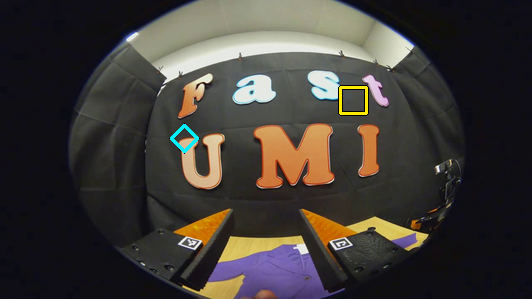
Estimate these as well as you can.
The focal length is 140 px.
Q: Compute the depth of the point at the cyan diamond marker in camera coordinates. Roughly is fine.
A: Looks like 707 millimeters.
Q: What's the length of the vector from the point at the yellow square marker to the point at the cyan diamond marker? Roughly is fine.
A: Best guess: 1059 millimeters.
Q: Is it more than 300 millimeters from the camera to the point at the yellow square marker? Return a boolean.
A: True
